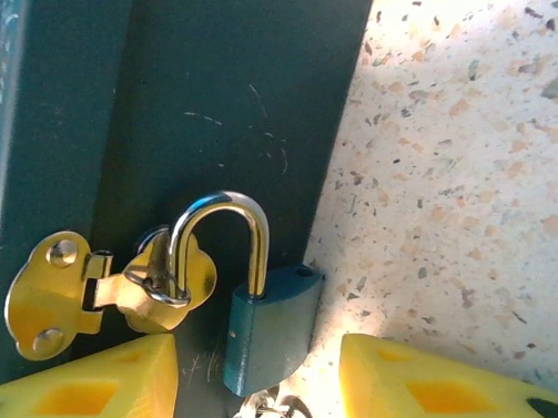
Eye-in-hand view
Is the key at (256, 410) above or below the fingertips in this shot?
The key at (256, 410) appears below the fingertips in the shot.

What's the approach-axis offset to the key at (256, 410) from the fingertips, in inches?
That'd be 0.5 in.

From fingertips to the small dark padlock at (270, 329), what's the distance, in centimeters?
0.8 cm.

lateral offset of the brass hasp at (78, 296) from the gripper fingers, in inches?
1.2 in left or so.

